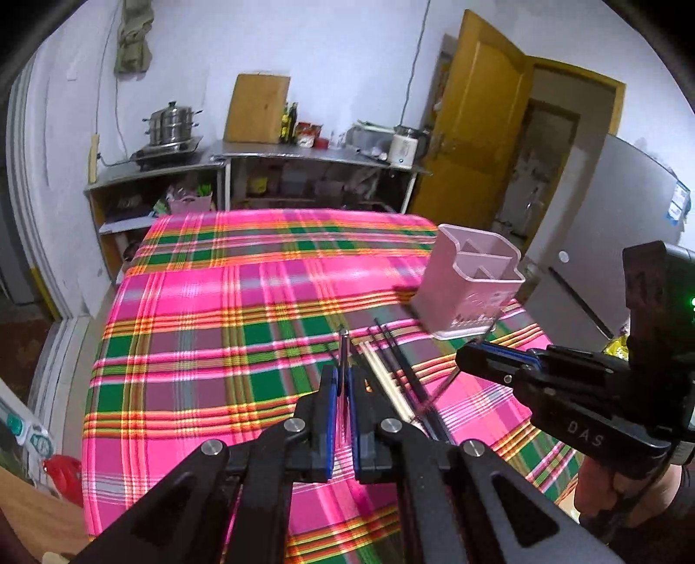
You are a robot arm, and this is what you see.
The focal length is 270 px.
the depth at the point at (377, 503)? 199 mm.
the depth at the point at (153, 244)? 424 mm.
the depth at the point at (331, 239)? 537 mm.
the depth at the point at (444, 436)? 261 mm.
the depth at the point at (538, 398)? 96 mm.
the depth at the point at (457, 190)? 1652 mm.
